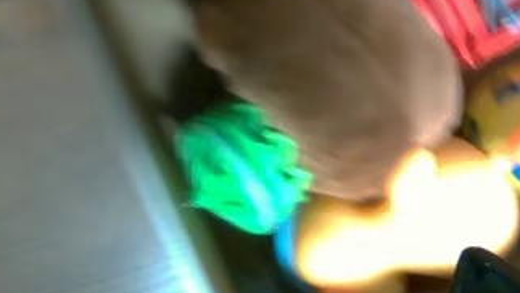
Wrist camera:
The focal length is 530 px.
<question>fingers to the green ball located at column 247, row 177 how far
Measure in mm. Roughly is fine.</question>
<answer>about 95mm</answer>
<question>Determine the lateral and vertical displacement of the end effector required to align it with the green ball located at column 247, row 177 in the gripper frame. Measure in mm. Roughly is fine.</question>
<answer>right by 20mm; down by 39mm</answer>
